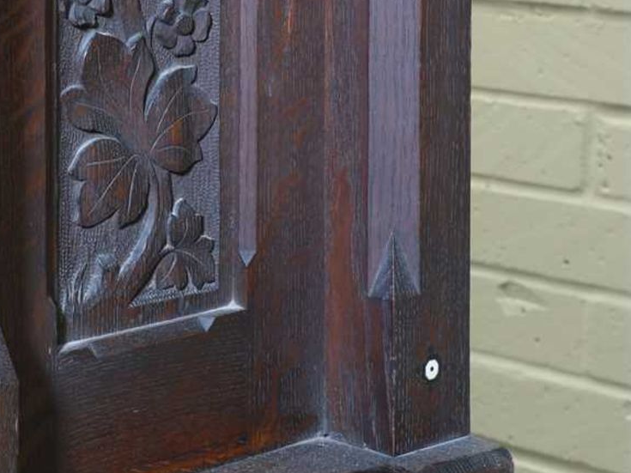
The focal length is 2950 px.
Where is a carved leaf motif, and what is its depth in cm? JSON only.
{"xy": [130, 126], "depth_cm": 169.1}
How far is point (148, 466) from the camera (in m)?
1.700
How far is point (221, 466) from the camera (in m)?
1.738
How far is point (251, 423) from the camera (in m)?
1.753
